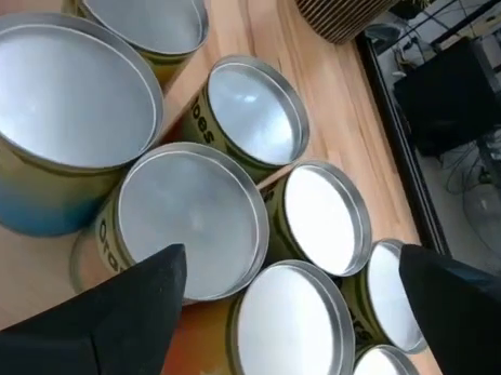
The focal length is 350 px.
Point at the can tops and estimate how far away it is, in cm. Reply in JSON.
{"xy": [193, 222], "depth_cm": 14.9}
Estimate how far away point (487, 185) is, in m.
2.932
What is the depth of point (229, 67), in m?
0.196
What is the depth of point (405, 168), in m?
0.543
